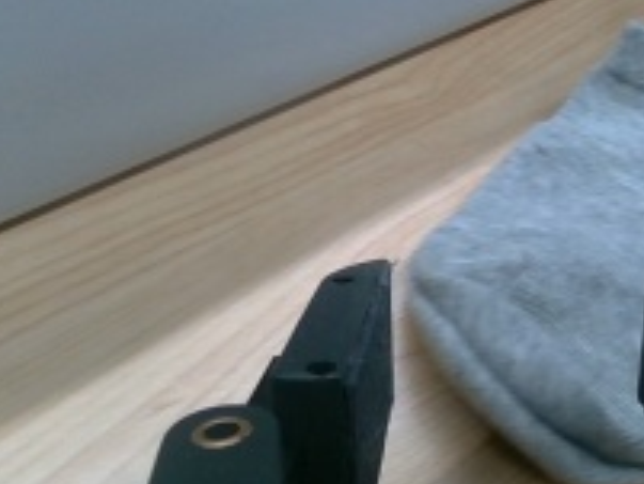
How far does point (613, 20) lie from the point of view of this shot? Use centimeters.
22.1 cm
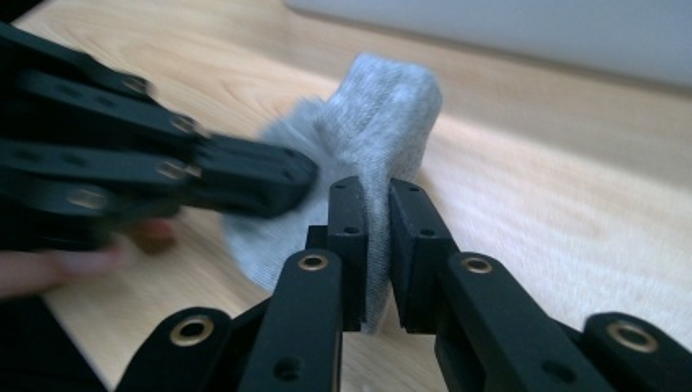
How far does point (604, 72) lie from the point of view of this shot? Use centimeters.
14.6 cm
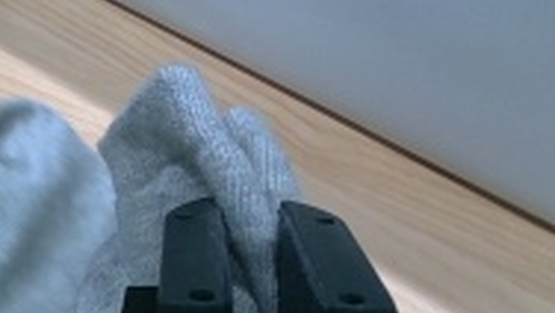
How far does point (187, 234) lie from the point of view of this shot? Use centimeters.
8.9 cm
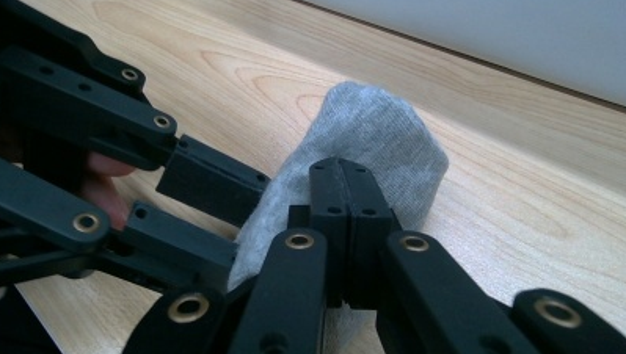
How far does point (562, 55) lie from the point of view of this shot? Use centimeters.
14.5 cm
